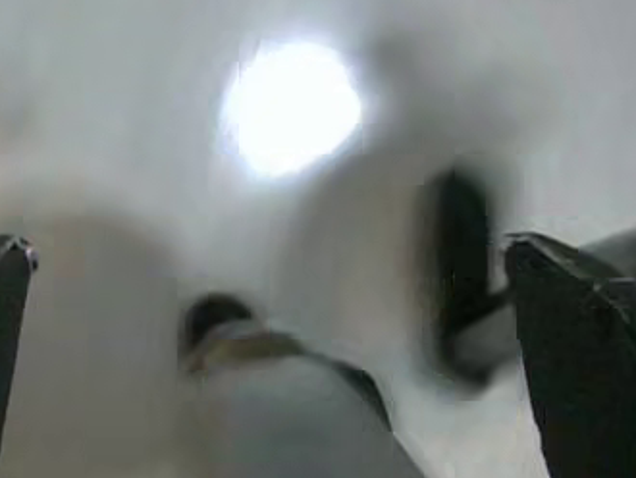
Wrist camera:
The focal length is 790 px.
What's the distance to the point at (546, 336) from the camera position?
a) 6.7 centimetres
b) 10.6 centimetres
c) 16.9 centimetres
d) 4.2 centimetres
b
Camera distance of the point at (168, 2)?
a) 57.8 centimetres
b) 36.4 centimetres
a
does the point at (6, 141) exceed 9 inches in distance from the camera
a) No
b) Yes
b
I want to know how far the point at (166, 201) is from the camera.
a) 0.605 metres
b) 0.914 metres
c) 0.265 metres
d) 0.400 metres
a
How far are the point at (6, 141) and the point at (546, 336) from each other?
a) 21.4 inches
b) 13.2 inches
a
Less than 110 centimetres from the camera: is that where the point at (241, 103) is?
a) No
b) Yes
b
